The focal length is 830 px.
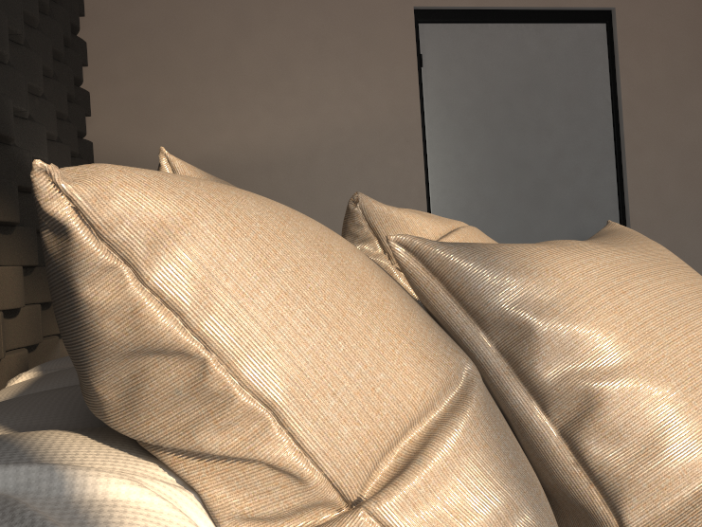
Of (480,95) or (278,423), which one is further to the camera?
(480,95)

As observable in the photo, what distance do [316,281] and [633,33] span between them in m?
3.68

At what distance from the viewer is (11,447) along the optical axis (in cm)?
73

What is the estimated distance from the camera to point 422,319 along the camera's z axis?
0.78 m

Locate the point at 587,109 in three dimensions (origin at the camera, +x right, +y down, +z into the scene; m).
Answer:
(1.14, -0.74, 3.93)

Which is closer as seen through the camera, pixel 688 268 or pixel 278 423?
pixel 278 423

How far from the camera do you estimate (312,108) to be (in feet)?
12.1

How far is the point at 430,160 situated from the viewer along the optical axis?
151 inches

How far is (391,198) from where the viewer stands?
3744 millimetres

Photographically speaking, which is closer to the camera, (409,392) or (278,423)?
(278,423)

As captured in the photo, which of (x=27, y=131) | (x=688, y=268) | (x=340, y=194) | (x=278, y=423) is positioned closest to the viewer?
(x=278, y=423)

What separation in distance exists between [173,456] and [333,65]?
318 cm

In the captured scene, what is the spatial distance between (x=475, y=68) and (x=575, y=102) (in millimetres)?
522

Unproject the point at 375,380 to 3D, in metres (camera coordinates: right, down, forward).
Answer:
(0.02, 0.10, 0.70)

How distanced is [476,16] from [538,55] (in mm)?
353

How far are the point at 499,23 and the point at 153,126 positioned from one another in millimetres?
1649

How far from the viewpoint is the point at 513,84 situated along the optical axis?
3881 mm

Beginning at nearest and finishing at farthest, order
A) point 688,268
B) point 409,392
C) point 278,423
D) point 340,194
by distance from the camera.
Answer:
point 278,423
point 409,392
point 688,268
point 340,194

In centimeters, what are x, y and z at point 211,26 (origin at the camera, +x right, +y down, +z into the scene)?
(-60, -102, 364)

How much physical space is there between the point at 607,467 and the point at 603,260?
0.22 meters

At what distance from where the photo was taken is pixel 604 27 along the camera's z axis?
3.95m

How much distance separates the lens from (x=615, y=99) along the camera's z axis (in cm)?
394

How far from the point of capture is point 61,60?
290 cm
